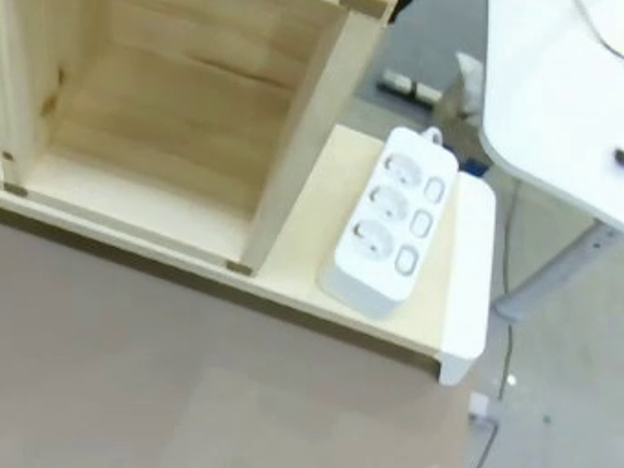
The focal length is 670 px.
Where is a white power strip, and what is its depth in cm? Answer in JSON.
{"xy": [371, 270], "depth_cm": 50.4}
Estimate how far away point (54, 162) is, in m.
0.517
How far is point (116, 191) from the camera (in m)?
0.518
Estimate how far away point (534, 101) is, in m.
0.793
